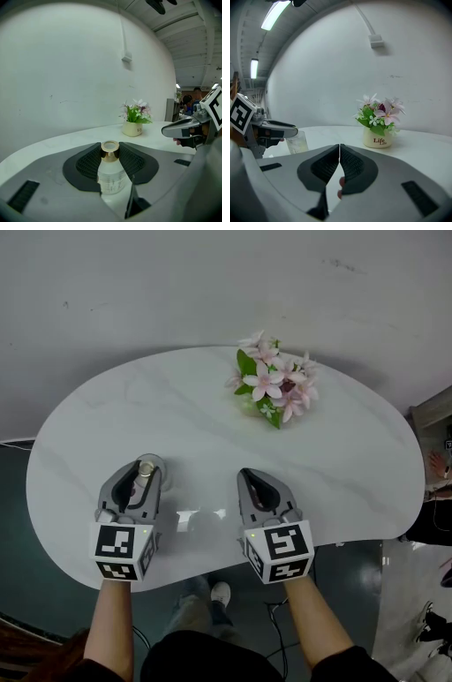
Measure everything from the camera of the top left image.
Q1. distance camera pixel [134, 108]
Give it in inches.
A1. 11.4

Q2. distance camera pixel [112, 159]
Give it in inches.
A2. 3.6

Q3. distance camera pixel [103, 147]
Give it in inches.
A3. 3.6

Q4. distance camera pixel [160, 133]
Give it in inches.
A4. 13.4

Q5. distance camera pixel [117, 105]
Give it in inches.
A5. 19.2

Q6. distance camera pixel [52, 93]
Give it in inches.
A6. 11.1

